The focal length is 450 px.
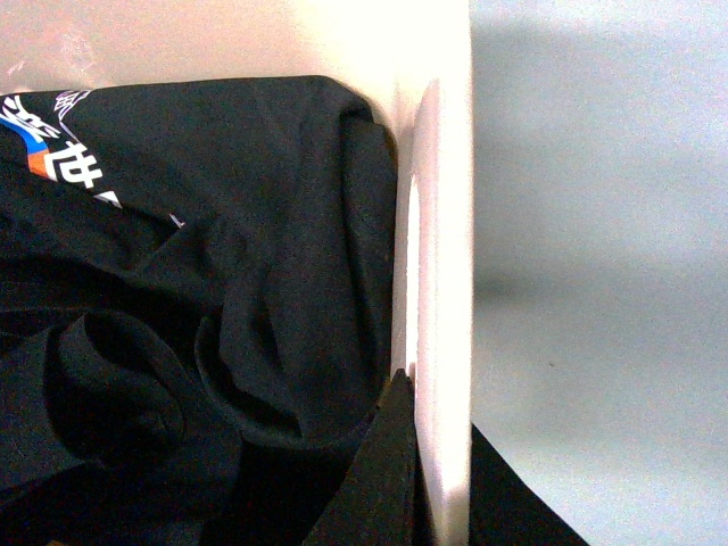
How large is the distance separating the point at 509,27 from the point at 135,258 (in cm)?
26.6

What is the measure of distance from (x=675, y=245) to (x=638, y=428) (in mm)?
114

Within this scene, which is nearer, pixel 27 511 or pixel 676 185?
pixel 27 511

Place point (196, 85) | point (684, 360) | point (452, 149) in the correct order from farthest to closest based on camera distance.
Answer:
point (684, 360)
point (196, 85)
point (452, 149)

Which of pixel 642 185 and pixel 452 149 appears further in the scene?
pixel 642 185

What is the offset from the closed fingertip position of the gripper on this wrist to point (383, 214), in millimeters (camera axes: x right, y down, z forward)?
(-1, -46, 62)

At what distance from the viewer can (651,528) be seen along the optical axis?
268 mm

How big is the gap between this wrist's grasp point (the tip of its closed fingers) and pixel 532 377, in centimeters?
20.9

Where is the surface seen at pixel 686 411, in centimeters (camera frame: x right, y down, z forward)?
(19.3, 7.9, 26.9)

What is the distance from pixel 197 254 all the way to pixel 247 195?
0.046m

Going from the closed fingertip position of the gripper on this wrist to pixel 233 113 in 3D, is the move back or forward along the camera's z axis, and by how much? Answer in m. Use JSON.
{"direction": "forward", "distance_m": 0.093}

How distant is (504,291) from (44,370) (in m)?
0.248

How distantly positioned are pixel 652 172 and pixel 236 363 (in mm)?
270

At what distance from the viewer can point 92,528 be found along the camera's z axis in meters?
0.219

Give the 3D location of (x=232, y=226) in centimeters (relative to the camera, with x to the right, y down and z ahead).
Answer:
(-6.1, -2.4, 20.9)

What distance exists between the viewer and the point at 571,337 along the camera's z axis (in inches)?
11.02

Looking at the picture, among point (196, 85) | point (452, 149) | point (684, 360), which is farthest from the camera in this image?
point (684, 360)

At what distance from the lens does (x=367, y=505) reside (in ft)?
0.205

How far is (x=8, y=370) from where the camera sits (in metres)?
0.207

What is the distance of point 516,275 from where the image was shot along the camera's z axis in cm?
28.4

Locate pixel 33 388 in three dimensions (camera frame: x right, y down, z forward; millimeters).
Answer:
(-148, 49, 200)

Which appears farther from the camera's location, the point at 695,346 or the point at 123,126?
the point at 695,346

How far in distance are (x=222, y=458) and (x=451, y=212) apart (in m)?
0.203

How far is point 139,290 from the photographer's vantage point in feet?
0.758

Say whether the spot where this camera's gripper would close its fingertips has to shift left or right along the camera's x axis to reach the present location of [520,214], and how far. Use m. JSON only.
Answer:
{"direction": "right", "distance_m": 0.091}

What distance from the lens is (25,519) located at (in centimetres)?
21.5

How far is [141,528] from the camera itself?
0.218 metres
